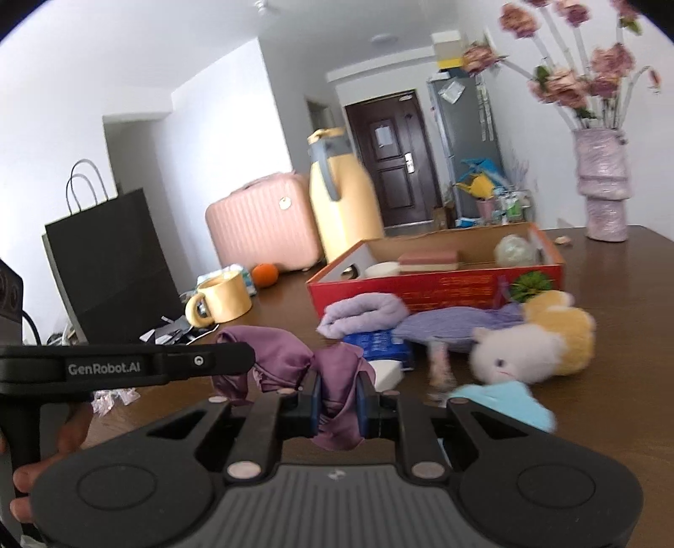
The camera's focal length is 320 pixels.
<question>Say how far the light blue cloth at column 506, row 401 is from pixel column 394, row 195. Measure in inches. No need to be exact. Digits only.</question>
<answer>194</answer>
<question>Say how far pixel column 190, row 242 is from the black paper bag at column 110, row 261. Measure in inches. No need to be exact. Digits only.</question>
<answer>137</answer>
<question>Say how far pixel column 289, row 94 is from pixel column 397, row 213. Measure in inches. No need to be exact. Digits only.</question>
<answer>103</answer>
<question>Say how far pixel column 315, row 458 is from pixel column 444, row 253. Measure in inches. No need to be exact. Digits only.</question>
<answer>16</answer>
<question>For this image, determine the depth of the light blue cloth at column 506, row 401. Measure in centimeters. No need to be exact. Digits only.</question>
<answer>19</answer>
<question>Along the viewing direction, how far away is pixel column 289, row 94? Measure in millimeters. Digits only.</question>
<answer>2841</answer>
